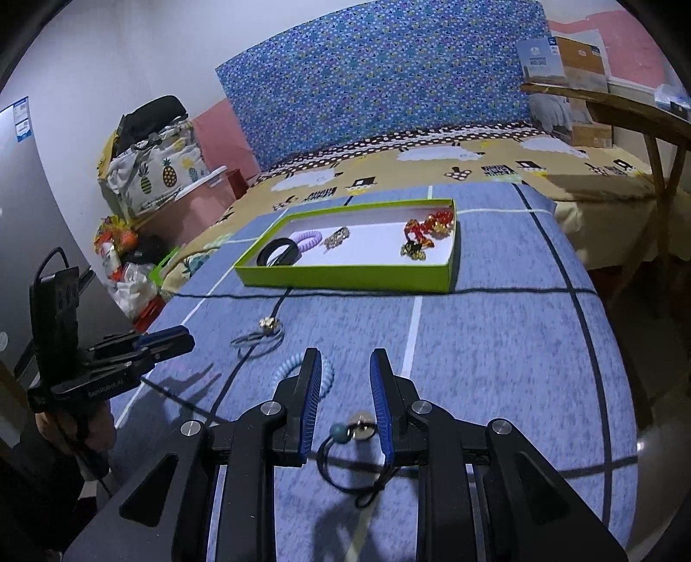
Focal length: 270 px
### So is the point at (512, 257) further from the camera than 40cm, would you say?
Nope.

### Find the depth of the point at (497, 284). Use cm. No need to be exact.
About 22cm.

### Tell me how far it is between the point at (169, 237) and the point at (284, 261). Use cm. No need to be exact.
Roughly 113cm.

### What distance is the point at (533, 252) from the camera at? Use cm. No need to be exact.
It's 24cm away.

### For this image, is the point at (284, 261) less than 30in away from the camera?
Yep.

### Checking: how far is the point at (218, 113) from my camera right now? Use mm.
Roughly 1287mm from the viewpoint.

